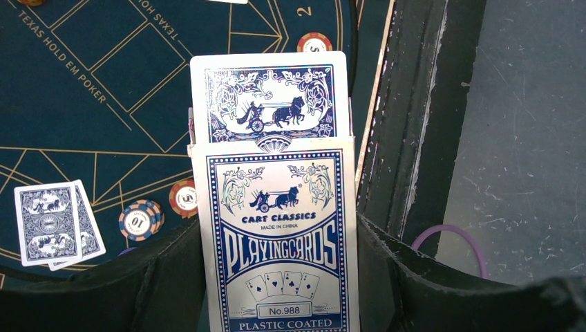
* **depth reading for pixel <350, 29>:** 14.0 in.
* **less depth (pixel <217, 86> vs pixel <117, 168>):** Pixel <217, 86>.
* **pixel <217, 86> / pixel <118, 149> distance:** 10.8 in.
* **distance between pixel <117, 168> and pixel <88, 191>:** 1.6 in.
